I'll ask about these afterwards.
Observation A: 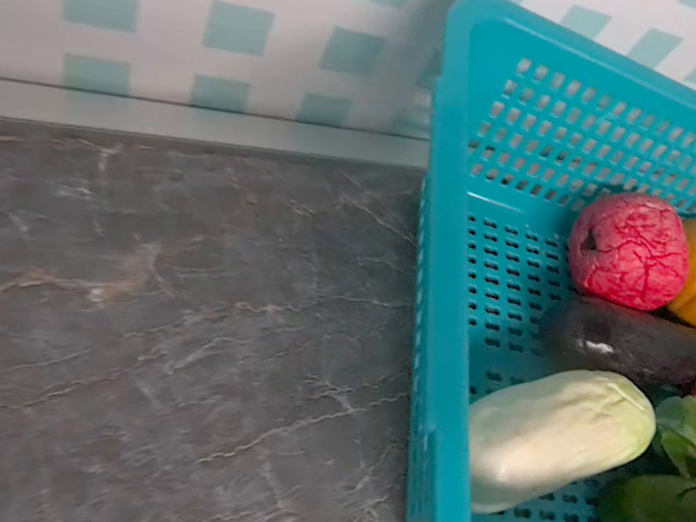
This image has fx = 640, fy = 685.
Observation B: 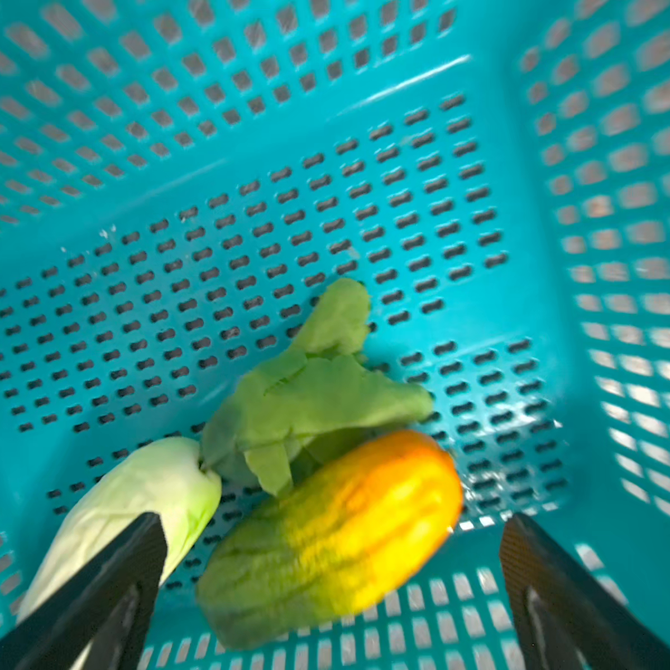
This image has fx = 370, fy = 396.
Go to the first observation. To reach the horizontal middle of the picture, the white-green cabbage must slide left.
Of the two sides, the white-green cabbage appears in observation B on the left.
